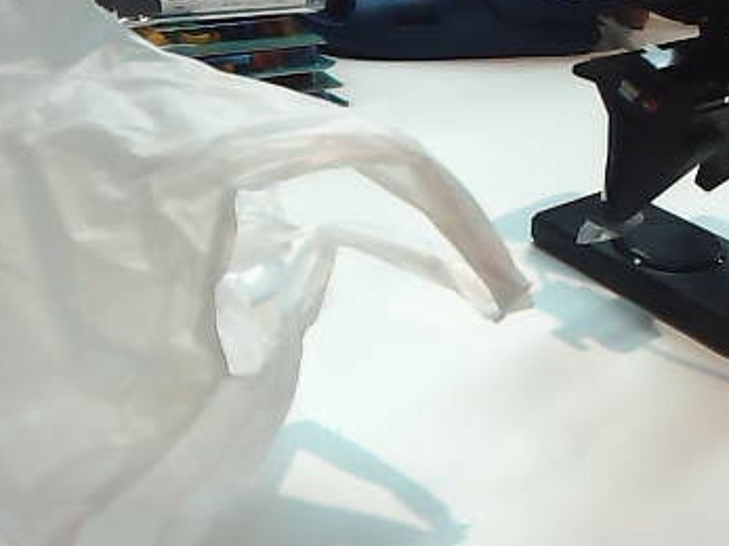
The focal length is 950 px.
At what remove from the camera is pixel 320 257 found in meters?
0.32

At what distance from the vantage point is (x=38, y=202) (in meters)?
0.26

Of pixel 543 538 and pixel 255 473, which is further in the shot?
pixel 255 473

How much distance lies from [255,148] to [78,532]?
4.44 inches

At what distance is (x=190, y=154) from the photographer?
24.2 centimetres

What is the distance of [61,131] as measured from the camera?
10.12 inches

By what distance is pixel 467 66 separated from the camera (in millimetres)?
784

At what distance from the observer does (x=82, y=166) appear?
0.25 m

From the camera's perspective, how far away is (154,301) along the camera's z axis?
24.7cm

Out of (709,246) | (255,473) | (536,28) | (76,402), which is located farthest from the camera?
(536,28)

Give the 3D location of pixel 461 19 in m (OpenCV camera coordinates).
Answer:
(0.080, -0.212, 0.786)

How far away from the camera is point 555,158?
612 mm

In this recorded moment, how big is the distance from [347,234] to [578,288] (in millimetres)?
186

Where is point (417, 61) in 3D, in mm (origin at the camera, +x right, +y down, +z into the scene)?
(44, -177, 793)

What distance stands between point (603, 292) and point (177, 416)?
271 mm

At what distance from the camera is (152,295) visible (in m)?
0.25

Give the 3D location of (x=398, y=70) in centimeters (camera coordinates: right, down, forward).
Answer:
(2.7, -16.5, 77.4)

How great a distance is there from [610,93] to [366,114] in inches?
12.13

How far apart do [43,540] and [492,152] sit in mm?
421

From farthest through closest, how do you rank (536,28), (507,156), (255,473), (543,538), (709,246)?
(536,28)
(507,156)
(709,246)
(255,473)
(543,538)

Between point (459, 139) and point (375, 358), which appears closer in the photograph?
point (375, 358)

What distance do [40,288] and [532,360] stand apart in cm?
22.0

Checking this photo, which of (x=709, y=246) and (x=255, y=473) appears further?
(x=709, y=246)
